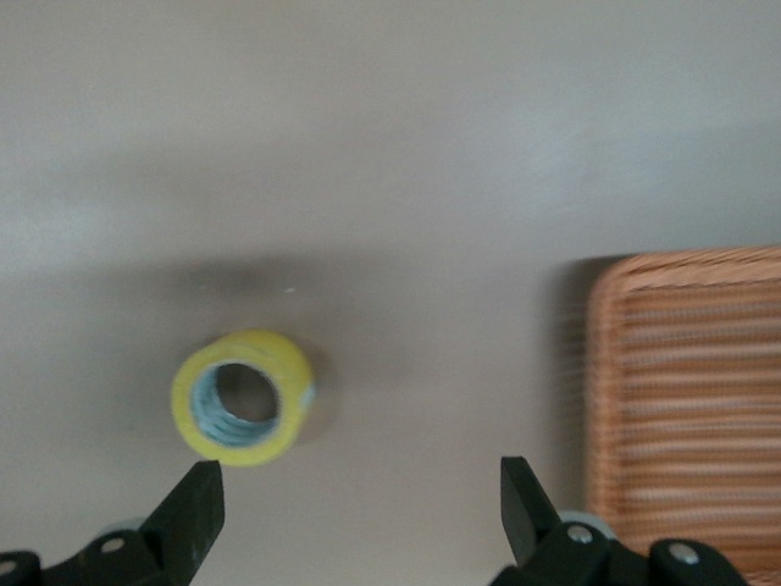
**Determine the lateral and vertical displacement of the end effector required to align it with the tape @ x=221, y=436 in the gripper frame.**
Left by 123 millimeters / down by 76 millimeters

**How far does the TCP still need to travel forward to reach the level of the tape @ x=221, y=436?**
201 millimeters

